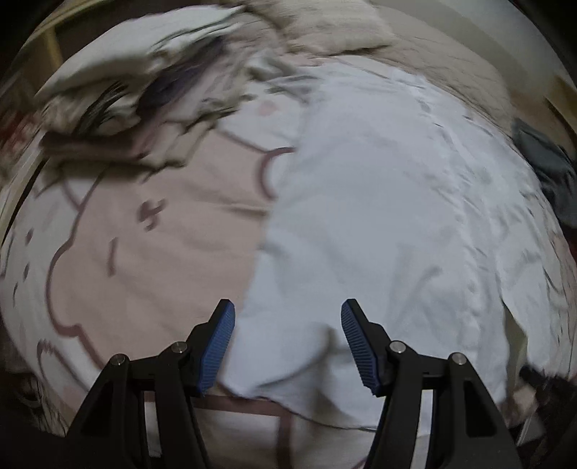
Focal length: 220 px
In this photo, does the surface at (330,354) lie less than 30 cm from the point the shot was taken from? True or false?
true
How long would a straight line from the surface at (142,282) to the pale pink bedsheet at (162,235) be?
4.6 cm
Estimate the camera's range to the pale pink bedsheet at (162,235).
17.5 cm
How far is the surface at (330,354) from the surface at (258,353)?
5.4 cm
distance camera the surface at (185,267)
16.5 cm
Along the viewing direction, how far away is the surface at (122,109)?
12.8 cm
